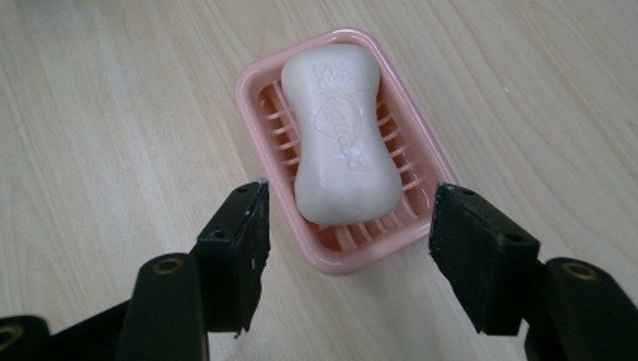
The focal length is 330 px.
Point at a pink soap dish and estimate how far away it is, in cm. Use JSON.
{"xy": [342, 248], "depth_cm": 16.5}
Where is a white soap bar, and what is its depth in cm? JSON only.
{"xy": [348, 178], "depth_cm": 14.7}
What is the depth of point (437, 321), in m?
0.180
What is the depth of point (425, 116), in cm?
20.5
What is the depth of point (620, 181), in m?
0.196
